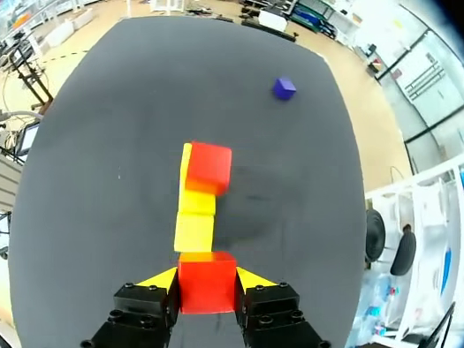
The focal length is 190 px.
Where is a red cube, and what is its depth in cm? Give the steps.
Pixel: (209, 172)
Opposite edges: (188, 165), (229, 172)
Size in pixels = √((229 − 188)² + (172 − 165)²) = 42 px
Actual size ≈ 2.9 cm
Depth = focal length × actual size / size in pixels = 190 × 2.9 / 42 = 13.1 cm
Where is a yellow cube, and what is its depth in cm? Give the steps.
Pixel: (194, 228)
Opposite edges: (175, 232), (212, 235)
Size in pixels = √((212 − 175)² + (235 − 232)²) = 37 px
Actual size ≈ 3.0 cm
Depth = focal length × actual size / size in pixels = 190 × 3.0 / 37 = 15.4 cm
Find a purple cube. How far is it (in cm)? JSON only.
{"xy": [283, 88], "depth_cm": 28.6}
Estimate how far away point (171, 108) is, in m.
0.27
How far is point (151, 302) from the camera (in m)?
0.06
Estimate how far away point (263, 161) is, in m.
0.27
